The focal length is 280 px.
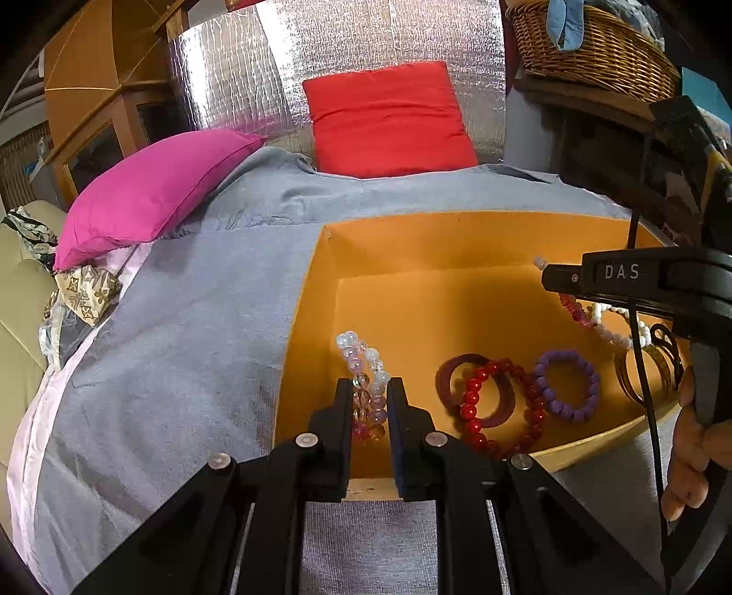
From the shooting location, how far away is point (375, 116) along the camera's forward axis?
0.57 metres

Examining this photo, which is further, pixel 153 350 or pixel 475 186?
pixel 475 186

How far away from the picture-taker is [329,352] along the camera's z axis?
0.21 meters

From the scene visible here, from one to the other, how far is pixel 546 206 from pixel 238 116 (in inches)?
33.03

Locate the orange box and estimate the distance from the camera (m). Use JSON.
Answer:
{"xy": [411, 238], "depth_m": 0.237}

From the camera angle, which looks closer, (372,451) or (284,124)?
(372,451)

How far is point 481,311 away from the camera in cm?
21.4

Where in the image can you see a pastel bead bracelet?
(366, 371)

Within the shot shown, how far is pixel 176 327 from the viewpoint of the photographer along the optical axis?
0.26 m

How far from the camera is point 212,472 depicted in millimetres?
62

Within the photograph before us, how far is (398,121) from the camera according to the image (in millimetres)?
565

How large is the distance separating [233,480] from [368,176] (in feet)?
2.03

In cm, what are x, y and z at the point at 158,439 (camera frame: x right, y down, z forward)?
(-17.1, 10.3, 16.7)

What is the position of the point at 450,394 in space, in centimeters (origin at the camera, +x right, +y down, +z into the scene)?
(5.3, 5.1, 16.5)

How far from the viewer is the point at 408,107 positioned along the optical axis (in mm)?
560

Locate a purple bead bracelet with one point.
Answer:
(567, 385)

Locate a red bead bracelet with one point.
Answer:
(498, 408)

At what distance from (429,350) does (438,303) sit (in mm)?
50

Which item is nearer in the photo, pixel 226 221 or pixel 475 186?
pixel 226 221

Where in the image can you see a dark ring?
(444,378)

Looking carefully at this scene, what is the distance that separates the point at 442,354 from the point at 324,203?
12.29 inches

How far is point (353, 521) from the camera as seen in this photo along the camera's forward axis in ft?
0.41
